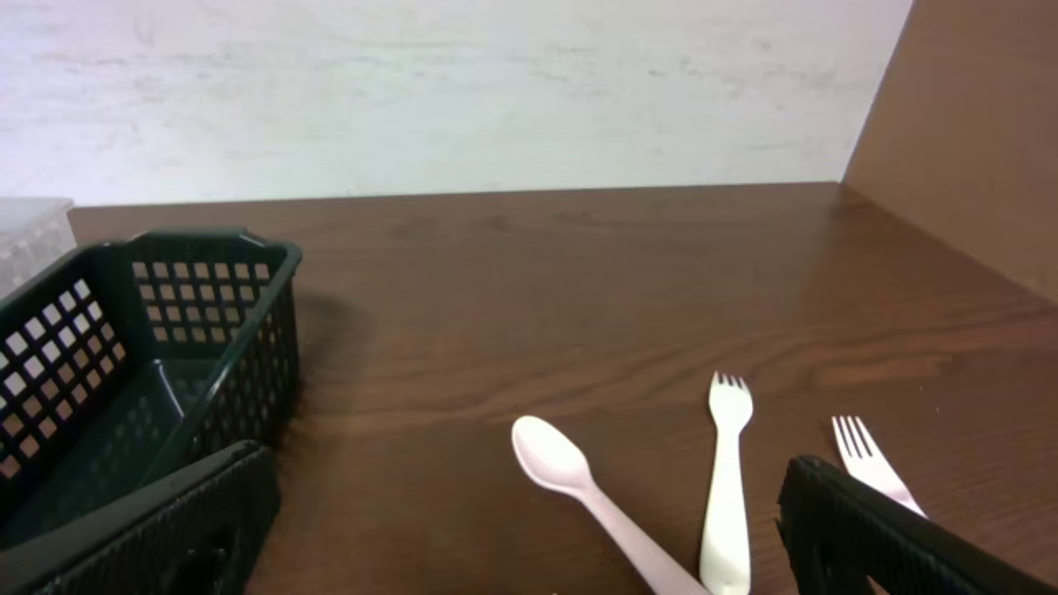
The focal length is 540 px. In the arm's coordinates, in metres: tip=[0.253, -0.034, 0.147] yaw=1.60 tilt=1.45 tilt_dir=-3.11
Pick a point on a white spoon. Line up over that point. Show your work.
White spoon: at (549, 455)
Spot straight below the gripper: below the image
Error right in the image ~ 0.011 m
Error up in the image ~ 0.140 m
Image right, in the arm's axes = (cos(yaw), sin(yaw)) = (cos(1.60), sin(1.60)) = (-0.029, 1.000)
Image up, in the arm's axes = (-sin(yaw), cos(yaw)) = (-1.000, -0.029)
Move = error right * image right + error up * image up = 0.011 * (-0.029, 1.000) + 0.140 * (-1.000, -0.029) = (-0.140, 0.007) m
Target = tip + move = (0.253, -0.034) + (-0.140, 0.007) = (0.113, -0.027) m
Distance to move = sqrt((-0.140)**2 + 0.007**2) = 0.140 m
Already lined up (within 0.02 m)? 0.140 >= 0.02, so no
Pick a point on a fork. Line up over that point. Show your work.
Fork: at (868, 463)
Spot straight below the gripper: below the image
Error right in the image ~ 0.190 m
Error up in the image ~ 0.144 m
Image right, in the arm's axes = (cos(yaw), sin(yaw)) = (cos(1.60), sin(1.60)) = (-0.029, 1.000)
Image up, in the arm's axes = (-sin(yaw), cos(yaw)) = (-1.000, -0.029)
Move = error right * image right + error up * image up = 0.190 * (-0.029, 1.000) + 0.144 * (-1.000, -0.029) = (-0.150, 0.186) m
Target = tip + move = (0.253, -0.034) + (-0.150, 0.186) = (0.103, 0.152) m
Distance to move = sqrt((-0.150)**2 + 0.186**2) = 0.239 m
Already lined up (within 0.02 m)? 0.239 >= 0.02, so no
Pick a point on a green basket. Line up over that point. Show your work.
Green basket: at (149, 331)
Spot straight below the gripper: below the image
Error right in the image ~ -0.236 m
Error up in the image ~ 0.208 m
Image right, in the arm's axes = (cos(yaw), sin(yaw)) = (cos(1.60), sin(1.60)) = (-0.029, 1.000)
Image up, in the arm's axes = (-sin(yaw), cos(yaw)) = (-1.000, -0.029)
Move = error right * image right + error up * image up = -0.236 * (-0.029, 1.000) + 0.208 * (-1.000, -0.029) = (-0.201, -0.242) m
Target = tip + move = (0.253, -0.034) + (-0.201, -0.242) = (0.052, -0.276) m
Distance to move = sqrt((-0.201)**2 + (-0.242)**2) = 0.315 m
Already lined up (within 0.02 m)? 0.315 >= 0.02, so no
